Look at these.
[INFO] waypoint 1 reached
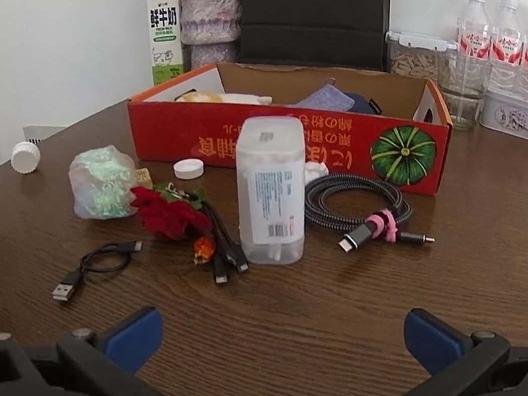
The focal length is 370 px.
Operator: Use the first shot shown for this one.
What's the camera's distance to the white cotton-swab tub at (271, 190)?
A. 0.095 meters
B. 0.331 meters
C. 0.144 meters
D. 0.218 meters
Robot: D
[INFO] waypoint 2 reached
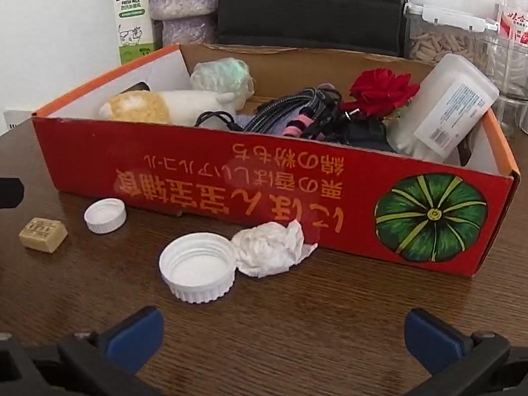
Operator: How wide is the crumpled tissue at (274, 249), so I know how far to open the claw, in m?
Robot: 0.028 meters
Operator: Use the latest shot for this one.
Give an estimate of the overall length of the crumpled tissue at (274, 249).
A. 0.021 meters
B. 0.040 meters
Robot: B
